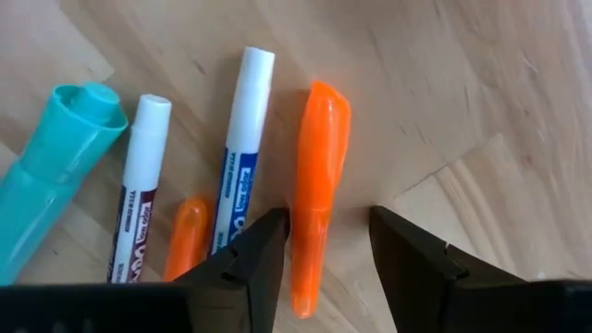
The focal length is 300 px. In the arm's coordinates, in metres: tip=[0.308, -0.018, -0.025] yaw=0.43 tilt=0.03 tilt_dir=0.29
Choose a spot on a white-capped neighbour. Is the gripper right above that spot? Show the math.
White-capped neighbour: at (242, 139)
Going straight down, the gripper lands at: (330, 219)
Offset right in the picture ≈ -0.028 m
Offset up in the picture ≈ 0.033 m
Picture right, in the arm's axes = (cos(yaw), sin(yaw)) = (cos(0.43), sin(0.43)) = (0.909, 0.417)
Picture up, in the arm's axes = (-sin(yaw), cos(yaw)) = (-0.417, 0.909)
Move = offset right × picture right + offset up × picture up = -0.028 × (0.909, 0.417) + 0.033 × (-0.417, 0.909) = (-0.039, 0.018) m
New position = tip + move = (0.308, -0.018) + (-0.039, 0.018) = (0.269, 0.000) m
Length of the move = √((-0.039)² + 0.018²) = 0.043 m
Lined up (within 0.02 m)? 0.043 ≥ 0.02, so no
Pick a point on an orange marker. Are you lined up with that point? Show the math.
Orange marker: at (315, 185)
Going straight down, the gripper lands at: (330, 219)
Offset right in the picture ≈ -0.007 m
Offset up in the picture ≈ 0.019 m
Picture right, in the arm's axes = (cos(yaw), sin(yaw)) = (cos(0.43), sin(0.43)) = (0.909, 0.417)
Picture up, in the arm's axes = (-sin(yaw), cos(yaw)) = (-0.417, 0.909)
Move = offset right × picture right + offset up × picture up = -0.007 × (0.909, 0.417) + 0.019 × (-0.417, 0.909) = (-0.014, 0.014) m
New position = tip + move = (0.308, -0.018) + (-0.014, 0.014) = (0.294, -0.004) m
Length of the move = √((-0.014)² + 0.014²) = 0.01980 m
Lined up (within 0.02 m)? 0.01980 < 0.02, so yes
